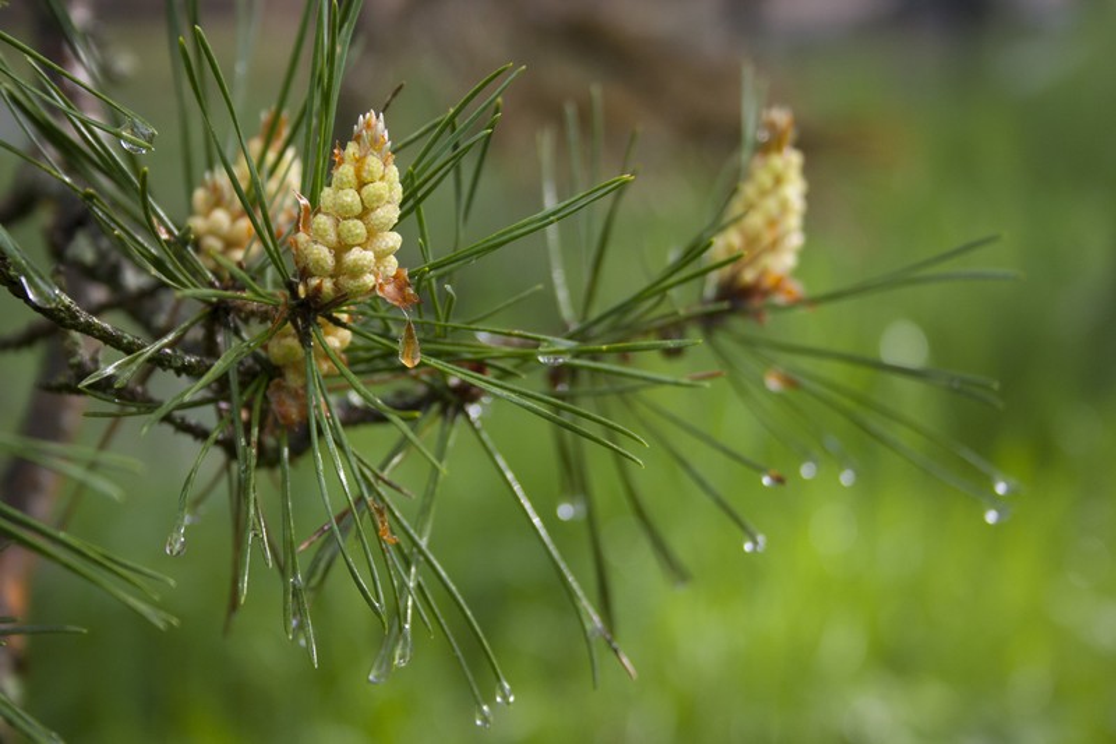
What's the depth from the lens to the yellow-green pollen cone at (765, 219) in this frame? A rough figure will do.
About 0.26 meters
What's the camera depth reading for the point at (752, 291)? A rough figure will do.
About 0.26 meters
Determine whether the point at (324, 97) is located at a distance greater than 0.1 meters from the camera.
Yes
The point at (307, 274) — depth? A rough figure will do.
About 0.20 meters
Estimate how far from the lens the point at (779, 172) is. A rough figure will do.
About 0.26 meters
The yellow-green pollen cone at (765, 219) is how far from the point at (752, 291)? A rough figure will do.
About 0.01 meters
